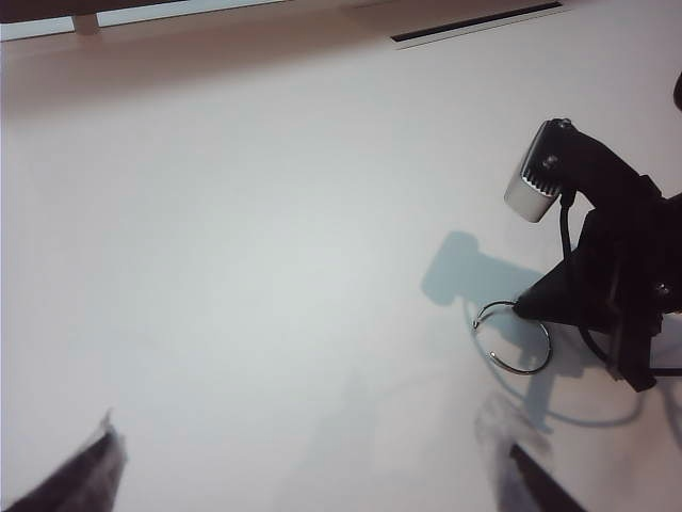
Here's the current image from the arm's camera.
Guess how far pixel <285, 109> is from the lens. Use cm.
47.0 centimeters.
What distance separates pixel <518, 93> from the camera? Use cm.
56.9 centimeters.
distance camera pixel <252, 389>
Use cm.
28.3 centimeters.
